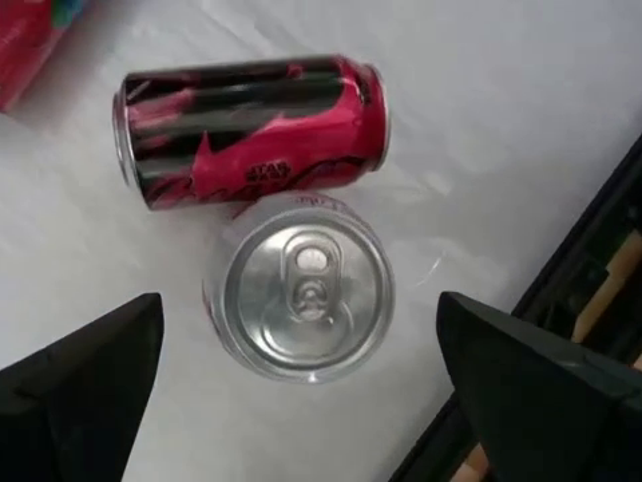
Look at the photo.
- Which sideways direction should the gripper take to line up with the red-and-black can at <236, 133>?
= left
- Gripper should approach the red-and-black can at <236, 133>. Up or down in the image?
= up
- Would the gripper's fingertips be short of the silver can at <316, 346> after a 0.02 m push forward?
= Yes.
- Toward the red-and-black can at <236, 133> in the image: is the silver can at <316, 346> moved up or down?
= up
